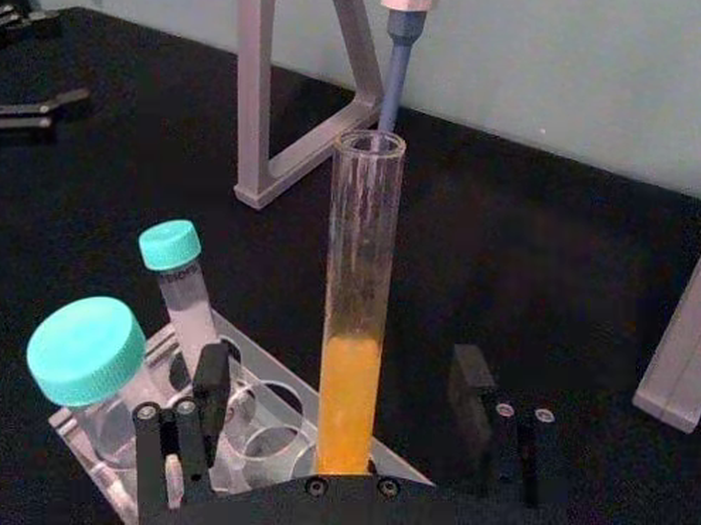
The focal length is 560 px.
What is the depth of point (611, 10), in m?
0.349
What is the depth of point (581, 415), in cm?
26.5
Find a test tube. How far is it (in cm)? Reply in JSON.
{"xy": [367, 156], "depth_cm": 13.7}
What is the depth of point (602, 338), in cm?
29.5
